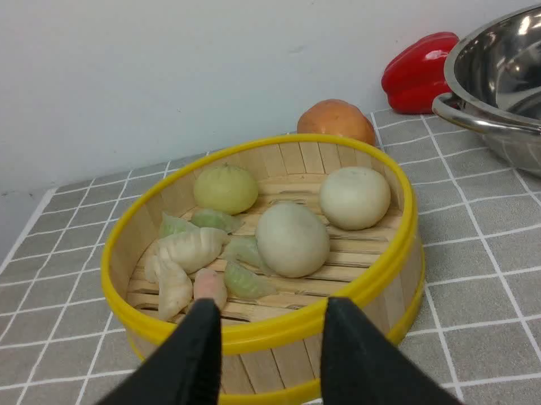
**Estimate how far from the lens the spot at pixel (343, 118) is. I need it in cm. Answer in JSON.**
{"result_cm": 45.4}

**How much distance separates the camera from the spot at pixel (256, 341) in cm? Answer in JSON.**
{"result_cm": 24.4}

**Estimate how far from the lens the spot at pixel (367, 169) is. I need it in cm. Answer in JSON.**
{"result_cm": 36.2}

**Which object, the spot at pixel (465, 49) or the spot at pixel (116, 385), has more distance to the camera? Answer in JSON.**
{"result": "spot at pixel (465, 49)"}

